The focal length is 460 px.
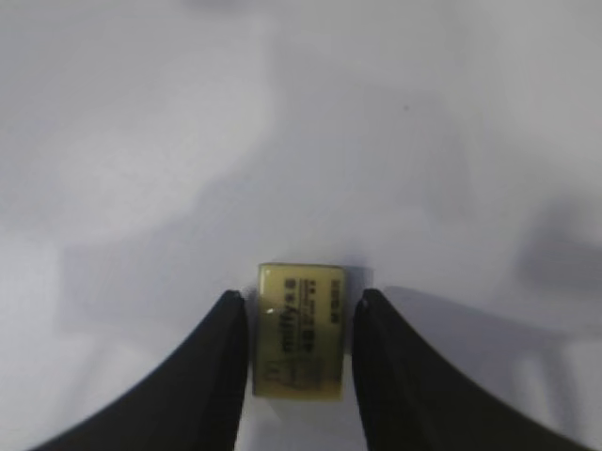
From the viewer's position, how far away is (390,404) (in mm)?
82

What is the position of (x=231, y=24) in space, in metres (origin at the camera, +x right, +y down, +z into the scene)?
(-0.019, -0.050, 0.127)

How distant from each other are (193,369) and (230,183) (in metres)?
0.06

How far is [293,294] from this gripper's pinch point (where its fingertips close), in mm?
14

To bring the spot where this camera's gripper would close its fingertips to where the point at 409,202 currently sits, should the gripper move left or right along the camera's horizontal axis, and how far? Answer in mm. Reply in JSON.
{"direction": "right", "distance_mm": 30}

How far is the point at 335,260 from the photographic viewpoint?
0.405 ft

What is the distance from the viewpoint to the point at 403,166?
124mm

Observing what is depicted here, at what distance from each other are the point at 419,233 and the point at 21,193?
108 mm

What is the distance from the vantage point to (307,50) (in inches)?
4.97

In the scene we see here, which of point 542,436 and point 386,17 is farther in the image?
point 386,17

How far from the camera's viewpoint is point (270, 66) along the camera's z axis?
12.6cm

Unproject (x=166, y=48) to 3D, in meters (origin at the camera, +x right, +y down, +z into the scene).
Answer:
(-0.037, -0.044, 0.127)

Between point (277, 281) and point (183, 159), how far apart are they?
1.72 inches

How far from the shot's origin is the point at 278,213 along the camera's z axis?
12.4 centimetres

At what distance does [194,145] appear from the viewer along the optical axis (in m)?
0.13

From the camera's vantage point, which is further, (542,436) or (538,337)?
(538,337)

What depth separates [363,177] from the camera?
0.12 meters

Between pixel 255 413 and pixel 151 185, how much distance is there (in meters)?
0.07

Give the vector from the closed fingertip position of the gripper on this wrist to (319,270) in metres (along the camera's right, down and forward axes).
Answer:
(0.005, -0.010, -0.012)

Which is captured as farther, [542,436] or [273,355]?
[273,355]

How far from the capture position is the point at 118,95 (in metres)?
0.13

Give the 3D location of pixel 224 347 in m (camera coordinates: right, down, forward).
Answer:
(-0.015, 0.027, 0.089)

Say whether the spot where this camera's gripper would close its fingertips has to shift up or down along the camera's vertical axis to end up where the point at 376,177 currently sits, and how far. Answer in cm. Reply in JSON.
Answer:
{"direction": "up", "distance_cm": 3.4}

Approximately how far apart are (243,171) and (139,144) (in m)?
0.03

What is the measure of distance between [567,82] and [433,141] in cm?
3.9
